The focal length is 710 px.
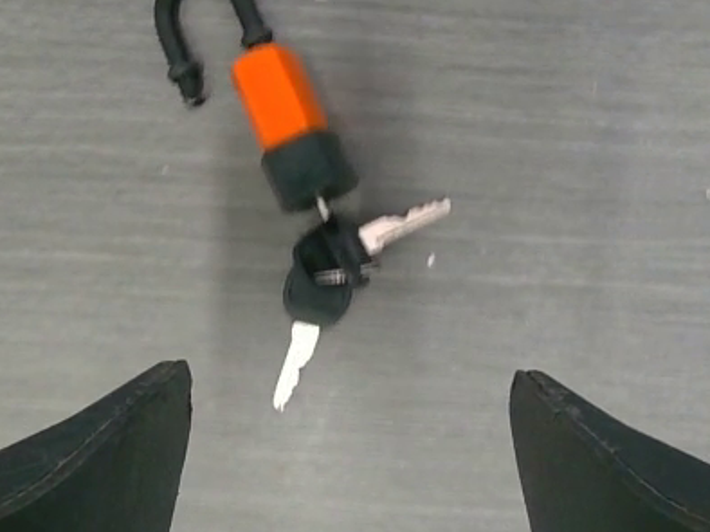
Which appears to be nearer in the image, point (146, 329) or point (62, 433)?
point (62, 433)

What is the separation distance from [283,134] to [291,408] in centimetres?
10.1

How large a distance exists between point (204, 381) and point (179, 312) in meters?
0.03

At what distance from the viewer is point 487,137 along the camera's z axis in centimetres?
23.1

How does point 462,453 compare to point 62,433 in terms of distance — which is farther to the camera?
point 462,453

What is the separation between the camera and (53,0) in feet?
0.75

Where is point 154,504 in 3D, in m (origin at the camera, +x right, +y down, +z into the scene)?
(-0.036, 0.042, 0.124)

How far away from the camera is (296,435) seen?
9.67 inches

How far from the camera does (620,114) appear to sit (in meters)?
0.23

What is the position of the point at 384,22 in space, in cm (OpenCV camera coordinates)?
(0.9, -7.7, 22.6)

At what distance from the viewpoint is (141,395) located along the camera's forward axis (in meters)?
0.12

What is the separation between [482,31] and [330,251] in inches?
3.35

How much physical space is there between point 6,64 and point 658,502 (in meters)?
0.23

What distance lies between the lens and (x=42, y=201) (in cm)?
23.6

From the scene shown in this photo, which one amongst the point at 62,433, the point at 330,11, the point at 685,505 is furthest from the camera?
the point at 330,11

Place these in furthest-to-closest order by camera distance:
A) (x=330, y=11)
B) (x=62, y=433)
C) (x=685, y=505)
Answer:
(x=330, y=11)
(x=62, y=433)
(x=685, y=505)

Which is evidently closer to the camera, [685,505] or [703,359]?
[685,505]

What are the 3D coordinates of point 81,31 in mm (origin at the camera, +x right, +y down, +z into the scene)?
(-87, -75, 229)

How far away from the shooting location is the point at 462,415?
243mm

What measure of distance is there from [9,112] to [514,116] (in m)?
0.16

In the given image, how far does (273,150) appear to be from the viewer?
19.0 centimetres

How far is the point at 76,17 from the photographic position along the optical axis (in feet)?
0.75

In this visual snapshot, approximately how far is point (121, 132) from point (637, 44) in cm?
16.8
